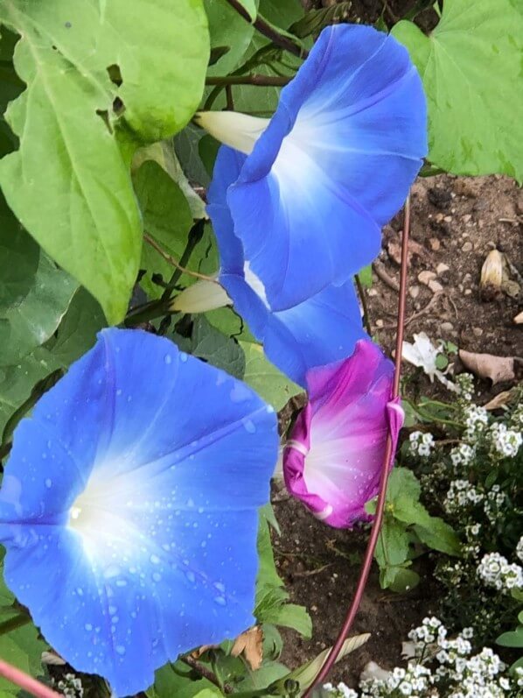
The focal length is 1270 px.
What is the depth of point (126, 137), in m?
0.328
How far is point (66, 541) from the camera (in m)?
0.335
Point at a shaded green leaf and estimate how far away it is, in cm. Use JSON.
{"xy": [161, 222], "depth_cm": 44.0}
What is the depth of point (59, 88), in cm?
32.0
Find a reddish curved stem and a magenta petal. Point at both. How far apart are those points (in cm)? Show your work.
Reddish curved stem: at (384, 472), depth ≈ 40.4 cm
Magenta petal: at (343, 436), depth ≈ 40.9 cm
Offset in the image plane ≈ 1.7 cm
Depth offset = 40.9 - 40.4 = 0.5 cm
Straight-line distance = √(offset in the image plane² + depth offset²) = √(1.7² + 0.5²) = 1.8 cm
